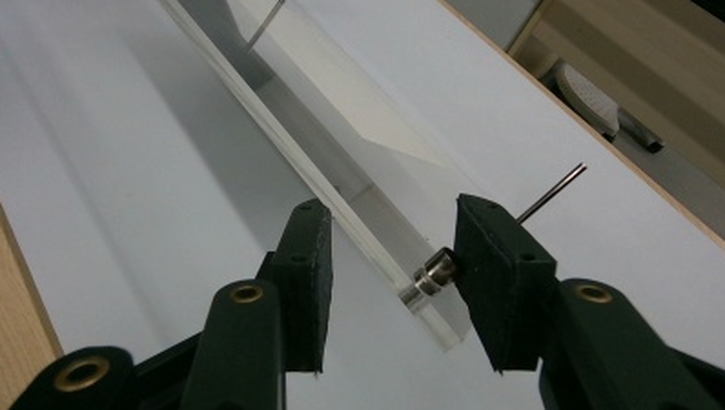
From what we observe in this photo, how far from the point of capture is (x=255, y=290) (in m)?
0.070

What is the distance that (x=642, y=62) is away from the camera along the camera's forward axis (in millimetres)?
1204

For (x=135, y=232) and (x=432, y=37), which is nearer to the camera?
(x=135, y=232)

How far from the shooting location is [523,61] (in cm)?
159.2

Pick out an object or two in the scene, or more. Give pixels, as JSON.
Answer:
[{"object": "bar", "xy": [367, 248]}, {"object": "small metal stud", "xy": [436, 276]}]

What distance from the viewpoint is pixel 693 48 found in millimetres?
1110

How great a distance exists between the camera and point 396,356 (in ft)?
0.697

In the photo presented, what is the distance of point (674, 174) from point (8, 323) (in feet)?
7.511

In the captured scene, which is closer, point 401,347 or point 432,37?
point 401,347

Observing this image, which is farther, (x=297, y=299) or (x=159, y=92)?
(x=159, y=92)

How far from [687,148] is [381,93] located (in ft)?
4.257

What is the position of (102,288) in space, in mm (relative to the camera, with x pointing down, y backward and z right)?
(40, -185, -123)

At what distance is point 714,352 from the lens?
0.300 m

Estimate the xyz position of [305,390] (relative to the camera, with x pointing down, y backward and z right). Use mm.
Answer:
(88, -188, -27)

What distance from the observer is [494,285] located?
3.18 inches

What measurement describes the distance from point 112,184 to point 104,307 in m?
0.072

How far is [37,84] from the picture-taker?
0.241m

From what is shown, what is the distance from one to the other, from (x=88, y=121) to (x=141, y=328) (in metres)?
0.137
